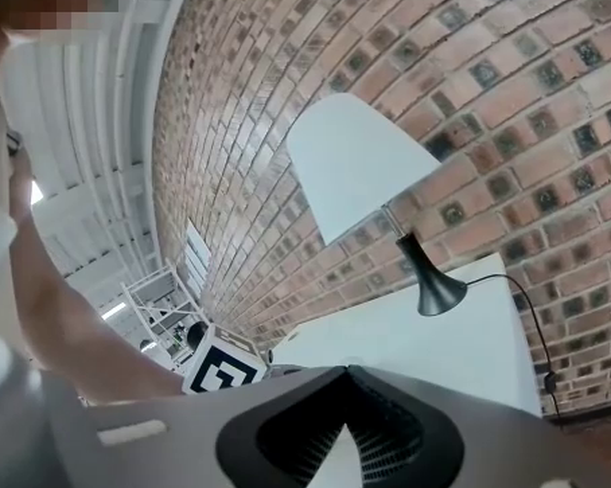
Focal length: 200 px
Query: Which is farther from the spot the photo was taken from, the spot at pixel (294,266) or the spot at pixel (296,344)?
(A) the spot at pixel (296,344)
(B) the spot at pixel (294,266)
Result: B
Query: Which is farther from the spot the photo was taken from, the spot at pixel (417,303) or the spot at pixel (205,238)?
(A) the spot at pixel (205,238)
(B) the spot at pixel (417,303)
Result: A
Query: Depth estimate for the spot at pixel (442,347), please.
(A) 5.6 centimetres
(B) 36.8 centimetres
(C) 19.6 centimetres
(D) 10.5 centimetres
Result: C
